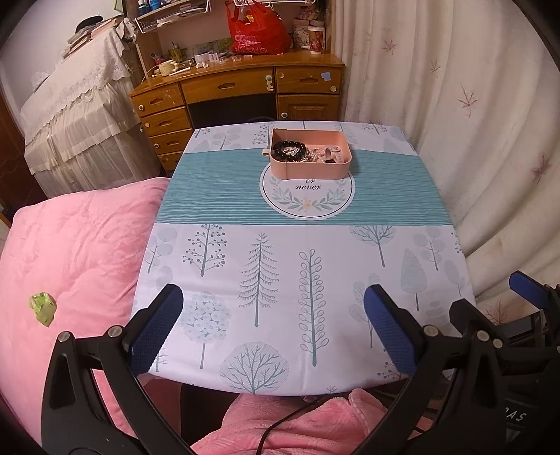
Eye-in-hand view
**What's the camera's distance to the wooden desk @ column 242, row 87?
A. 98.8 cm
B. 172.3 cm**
A. 98.8 cm

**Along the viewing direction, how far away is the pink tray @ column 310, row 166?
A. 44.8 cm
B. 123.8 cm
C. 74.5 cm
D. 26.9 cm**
A. 44.8 cm

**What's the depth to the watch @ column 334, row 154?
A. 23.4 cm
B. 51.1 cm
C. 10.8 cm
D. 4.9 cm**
B. 51.1 cm

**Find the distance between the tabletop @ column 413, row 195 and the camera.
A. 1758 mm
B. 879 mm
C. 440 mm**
C. 440 mm

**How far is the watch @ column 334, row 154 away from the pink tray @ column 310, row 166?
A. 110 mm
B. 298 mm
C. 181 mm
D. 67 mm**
A. 110 mm

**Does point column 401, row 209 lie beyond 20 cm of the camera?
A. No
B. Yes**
B. Yes

